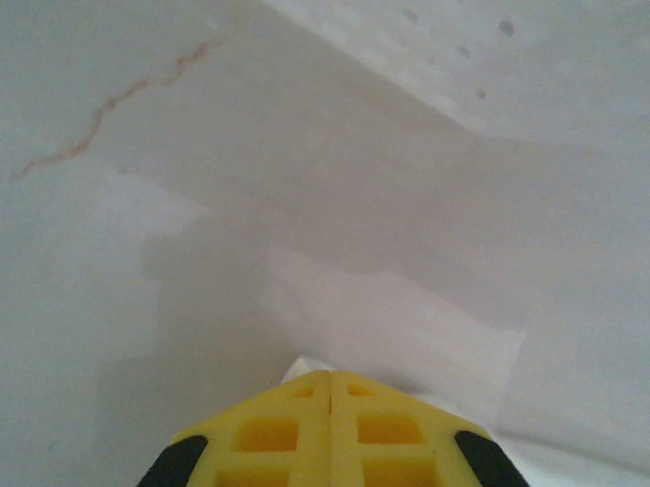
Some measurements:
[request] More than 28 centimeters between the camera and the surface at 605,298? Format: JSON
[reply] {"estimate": false}
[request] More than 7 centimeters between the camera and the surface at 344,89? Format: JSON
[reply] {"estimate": true}
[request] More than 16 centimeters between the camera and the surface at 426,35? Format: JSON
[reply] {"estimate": false}
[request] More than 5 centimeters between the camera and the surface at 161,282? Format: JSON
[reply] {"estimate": true}
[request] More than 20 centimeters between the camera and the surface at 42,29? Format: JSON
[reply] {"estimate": false}
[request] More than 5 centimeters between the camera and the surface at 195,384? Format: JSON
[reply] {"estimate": true}
